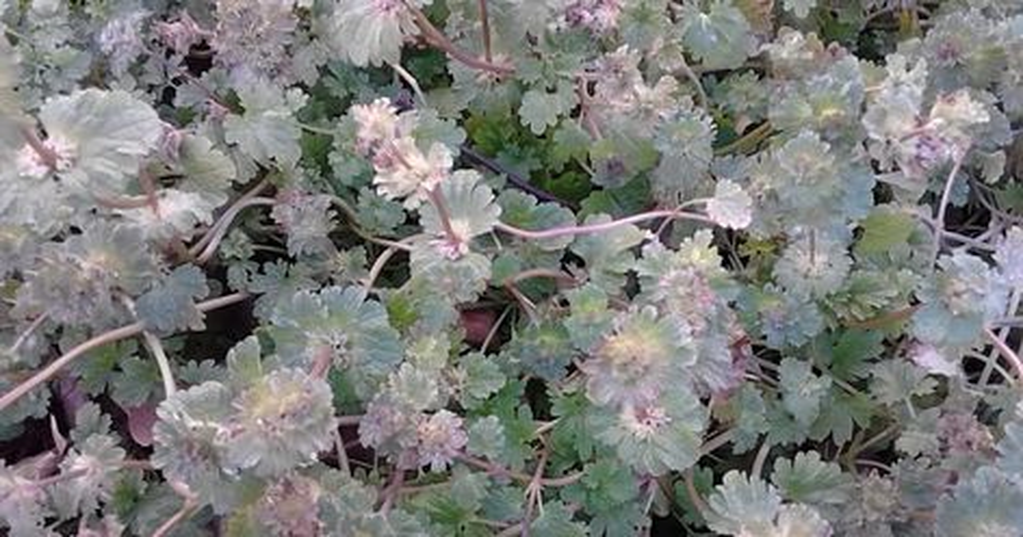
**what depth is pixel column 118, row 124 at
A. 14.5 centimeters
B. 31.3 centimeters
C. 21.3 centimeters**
B.

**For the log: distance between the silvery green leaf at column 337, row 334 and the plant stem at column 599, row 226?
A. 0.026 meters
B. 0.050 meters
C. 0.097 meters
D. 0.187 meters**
B.

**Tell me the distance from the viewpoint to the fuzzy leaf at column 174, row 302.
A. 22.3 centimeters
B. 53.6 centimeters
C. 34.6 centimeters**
C.

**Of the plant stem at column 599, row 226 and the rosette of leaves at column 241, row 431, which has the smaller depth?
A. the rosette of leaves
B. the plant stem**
A.

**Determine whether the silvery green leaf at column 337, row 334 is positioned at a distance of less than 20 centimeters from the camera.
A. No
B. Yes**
A.

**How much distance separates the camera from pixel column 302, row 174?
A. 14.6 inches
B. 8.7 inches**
A.

